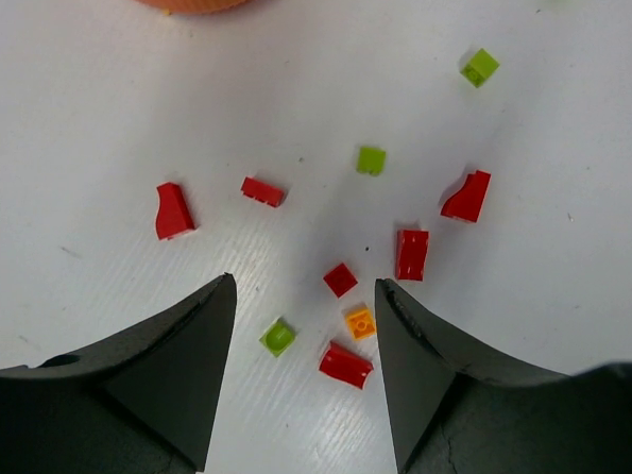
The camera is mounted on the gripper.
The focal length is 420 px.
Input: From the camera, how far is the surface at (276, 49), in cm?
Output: 26.9cm
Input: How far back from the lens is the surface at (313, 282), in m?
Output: 0.269m
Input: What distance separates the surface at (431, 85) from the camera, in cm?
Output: 26.9cm
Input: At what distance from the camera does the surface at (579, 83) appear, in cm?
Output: 26.8cm
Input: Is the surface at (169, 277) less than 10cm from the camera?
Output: no
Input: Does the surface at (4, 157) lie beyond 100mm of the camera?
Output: yes
